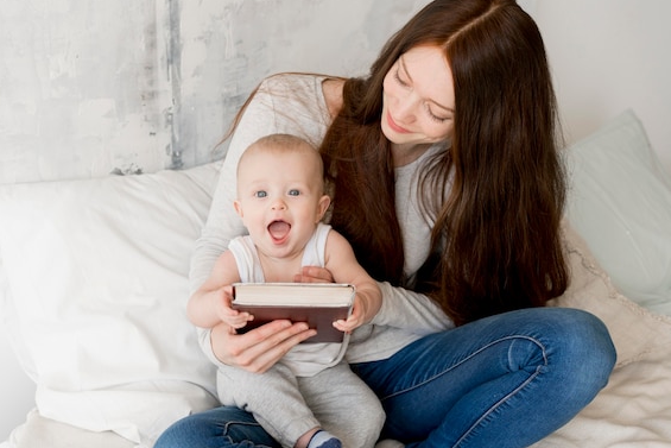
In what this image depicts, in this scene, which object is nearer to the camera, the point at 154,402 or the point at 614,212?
the point at 154,402

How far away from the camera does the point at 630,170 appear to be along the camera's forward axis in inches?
90.3

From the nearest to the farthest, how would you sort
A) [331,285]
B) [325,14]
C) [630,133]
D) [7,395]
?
[331,285]
[7,395]
[325,14]
[630,133]

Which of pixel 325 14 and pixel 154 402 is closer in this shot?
pixel 154 402

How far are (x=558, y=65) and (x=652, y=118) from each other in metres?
0.54

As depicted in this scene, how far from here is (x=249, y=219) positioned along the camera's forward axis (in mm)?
1402

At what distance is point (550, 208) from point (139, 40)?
0.85 meters

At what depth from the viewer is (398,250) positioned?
1631 mm

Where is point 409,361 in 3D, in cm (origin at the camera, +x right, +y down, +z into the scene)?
(14, 26, 162)

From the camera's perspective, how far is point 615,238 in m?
2.12

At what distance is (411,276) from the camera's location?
1.72 metres

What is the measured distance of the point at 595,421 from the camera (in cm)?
160

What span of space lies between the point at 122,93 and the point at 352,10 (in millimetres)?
622

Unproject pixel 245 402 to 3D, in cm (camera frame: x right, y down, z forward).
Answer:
(-15, 29, 142)

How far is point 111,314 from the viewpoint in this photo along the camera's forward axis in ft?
4.98

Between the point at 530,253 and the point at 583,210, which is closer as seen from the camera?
the point at 530,253

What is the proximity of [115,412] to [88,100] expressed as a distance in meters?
0.58

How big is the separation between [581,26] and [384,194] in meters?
1.26

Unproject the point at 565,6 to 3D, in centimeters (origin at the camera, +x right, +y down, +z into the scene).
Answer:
(66, -63, 249)

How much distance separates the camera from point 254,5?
1.82 m

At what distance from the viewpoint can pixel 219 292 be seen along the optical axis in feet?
4.31

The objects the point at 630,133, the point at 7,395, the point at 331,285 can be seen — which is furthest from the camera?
the point at 630,133

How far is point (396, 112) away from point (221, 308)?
1.44 ft
